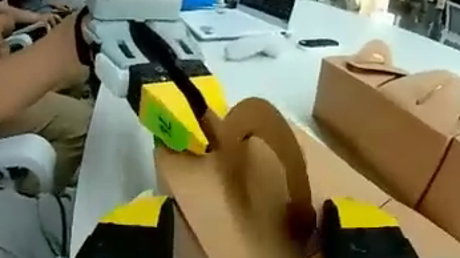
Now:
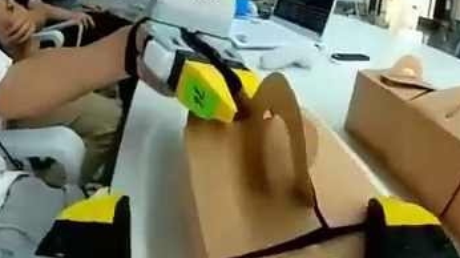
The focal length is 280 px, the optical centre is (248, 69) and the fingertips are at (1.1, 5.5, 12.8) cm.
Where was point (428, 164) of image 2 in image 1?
[401, 152]
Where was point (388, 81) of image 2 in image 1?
[355, 68]
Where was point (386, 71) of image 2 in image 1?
[351, 57]
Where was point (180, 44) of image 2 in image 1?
[132, 54]
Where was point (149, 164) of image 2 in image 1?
[117, 166]
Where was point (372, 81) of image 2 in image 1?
[338, 69]
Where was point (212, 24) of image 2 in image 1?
[159, 9]
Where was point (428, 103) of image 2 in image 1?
[398, 89]
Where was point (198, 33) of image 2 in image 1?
[147, 22]
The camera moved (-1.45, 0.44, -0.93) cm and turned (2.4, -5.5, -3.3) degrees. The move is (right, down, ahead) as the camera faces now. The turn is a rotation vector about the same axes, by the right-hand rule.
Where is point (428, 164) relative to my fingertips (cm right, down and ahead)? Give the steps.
In image 1: (401, 152)
Lens distortion: too large to triangulate
Depth by eye: about 21.4 cm
Right of the camera: about 17.0 cm
Down from the camera: about 8.9 cm
From the fingertips = (right, down, depth) - fingertips = (17.0, 8.9, 21.4) - (1.1, 5.5, 12.8) = (15.9, 3.4, 8.6) cm
If I closed now, would that point be between the fingertips? no
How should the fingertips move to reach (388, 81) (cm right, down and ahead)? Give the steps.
In image 1: (355, 68)
Lens distortion: too large to triangulate
Depth by eye: about 29.3 cm
Right of the camera: about 16.1 cm
Down from the camera: about 1.4 cm
From the fingertips = (right, down, depth) - fingertips = (16.1, 1.4, 29.3) - (1.1, 5.5, 12.8) = (15.0, -4.1, 16.5) cm
If I closed now, would that point be between the fingertips? no
